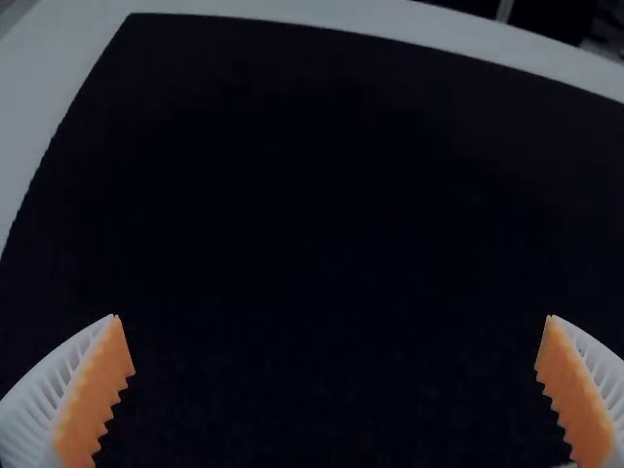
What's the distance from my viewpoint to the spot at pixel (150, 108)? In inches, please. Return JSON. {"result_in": 19.4}
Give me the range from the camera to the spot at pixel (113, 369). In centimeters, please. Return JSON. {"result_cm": 10.3}
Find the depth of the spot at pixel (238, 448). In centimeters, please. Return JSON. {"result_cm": 28.9}
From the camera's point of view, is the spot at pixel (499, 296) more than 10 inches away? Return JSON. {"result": true}
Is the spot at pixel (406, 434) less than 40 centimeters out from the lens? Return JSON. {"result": true}
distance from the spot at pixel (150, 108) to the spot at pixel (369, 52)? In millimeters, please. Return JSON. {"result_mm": 325}
